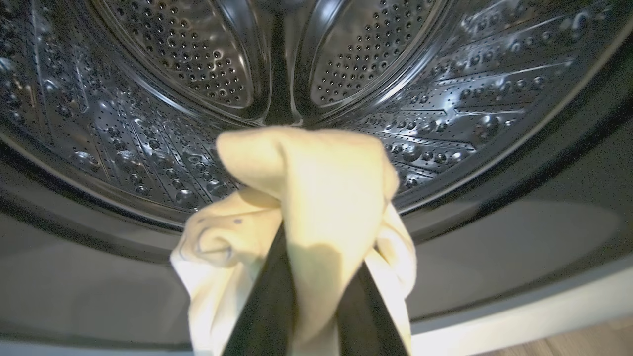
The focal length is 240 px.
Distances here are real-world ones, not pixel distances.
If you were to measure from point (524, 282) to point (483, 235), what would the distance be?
3.0cm

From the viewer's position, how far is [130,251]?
155 mm

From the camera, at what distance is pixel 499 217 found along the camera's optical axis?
0.134 m

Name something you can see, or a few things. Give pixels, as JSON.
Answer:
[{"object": "cream garment", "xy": [306, 182]}, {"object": "steel drum", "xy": [148, 123]}]

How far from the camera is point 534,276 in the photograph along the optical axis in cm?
11.4

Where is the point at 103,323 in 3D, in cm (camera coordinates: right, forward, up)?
(-10.9, 12.0, -7.9)

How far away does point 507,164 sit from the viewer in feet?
0.445

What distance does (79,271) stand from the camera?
0.416 feet

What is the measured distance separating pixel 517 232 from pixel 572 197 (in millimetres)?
31

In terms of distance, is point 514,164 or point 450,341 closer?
point 514,164

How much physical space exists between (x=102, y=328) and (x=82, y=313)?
13 millimetres

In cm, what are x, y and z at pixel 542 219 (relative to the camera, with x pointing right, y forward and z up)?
(11.6, 11.6, -2.4)

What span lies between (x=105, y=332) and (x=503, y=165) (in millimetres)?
235

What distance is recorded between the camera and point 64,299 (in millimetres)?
113

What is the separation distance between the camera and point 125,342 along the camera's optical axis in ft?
0.397

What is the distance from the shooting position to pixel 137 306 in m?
0.136
